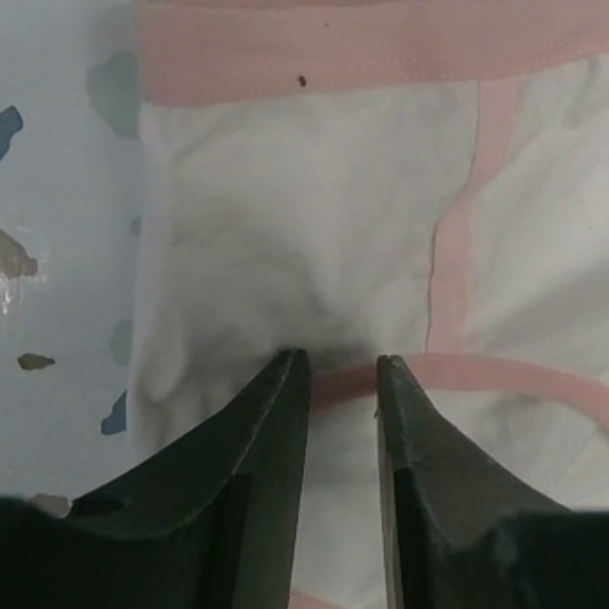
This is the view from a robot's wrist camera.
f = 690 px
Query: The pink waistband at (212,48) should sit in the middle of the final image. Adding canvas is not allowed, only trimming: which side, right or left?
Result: Right
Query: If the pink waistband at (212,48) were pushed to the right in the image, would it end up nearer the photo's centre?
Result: Yes
